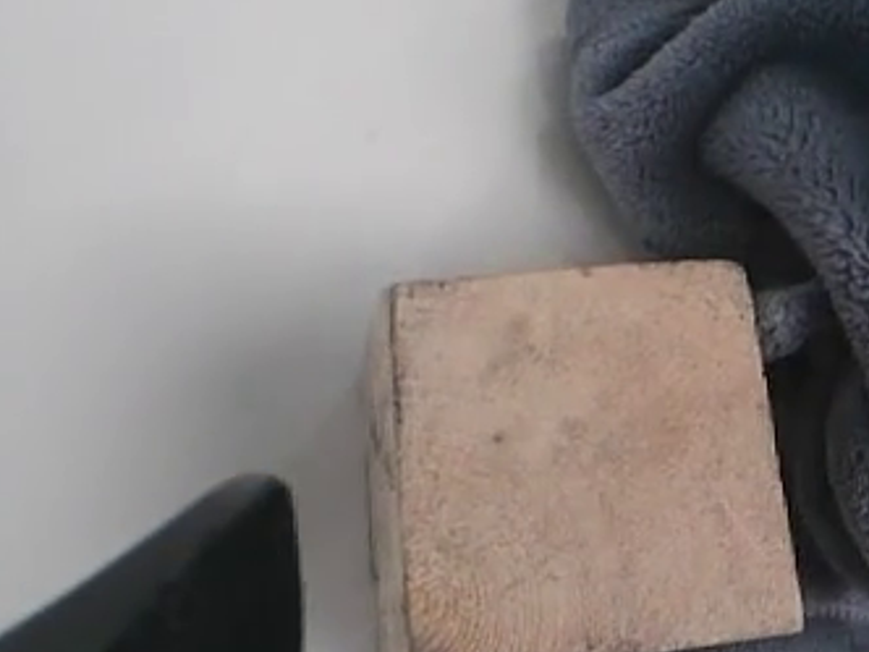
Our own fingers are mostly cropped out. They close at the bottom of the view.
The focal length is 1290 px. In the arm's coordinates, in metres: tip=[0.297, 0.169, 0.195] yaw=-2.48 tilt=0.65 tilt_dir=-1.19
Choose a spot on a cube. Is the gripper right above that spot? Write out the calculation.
Cube: pixel (585, 462)
Going straight down, the gripper lands at: (456, 630)
Error right in the image ≈ 0.024 m
Error up in the image ≈ 0.033 m
Image right, in the arm's axes = (cos(yaw), sin(yaw)) = (cos(-2.48), sin(-2.48)) = (-0.789, -0.614)
Image up, in the arm's axes = (-sin(yaw), cos(yaw)) = (0.614, -0.789)
Move = error right · image right + error up · image up = 0.024 · (-0.789, -0.614) + 0.033 · (0.614, -0.789) = (0.001, -0.041) m
Goal = tip + move = (0.297, 0.169) + (0.001, -0.041) = (0.298, 0.128) m
Distance to move = √(0.001² + (-0.041)²) = 0.041 m
Lined up (within 0.02 m)? 0.041 ≥ 0.02, so no
